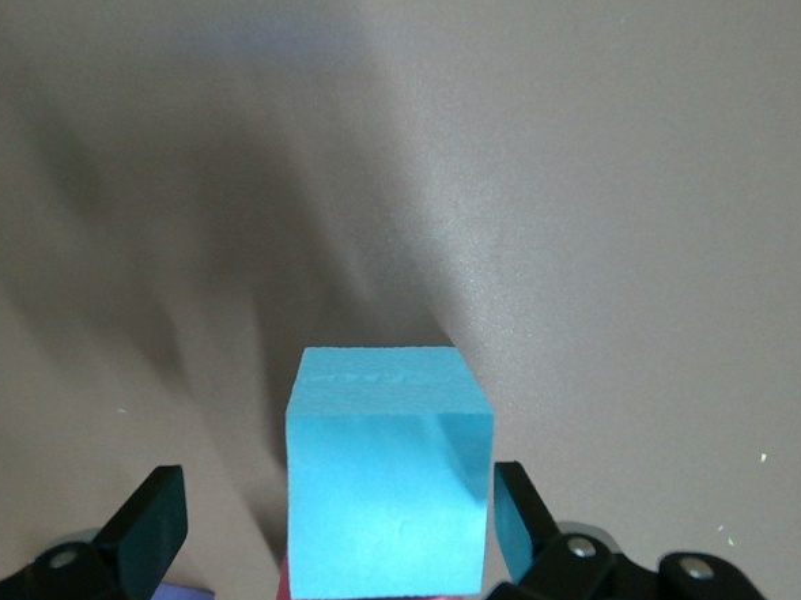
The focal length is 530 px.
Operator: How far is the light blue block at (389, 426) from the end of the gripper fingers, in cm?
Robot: 3.0 cm
